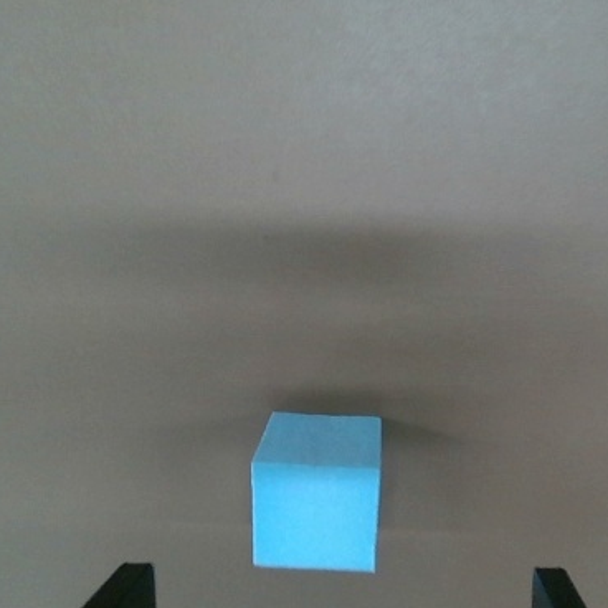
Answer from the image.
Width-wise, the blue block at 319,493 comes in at 60mm.
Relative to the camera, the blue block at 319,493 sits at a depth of 299mm.
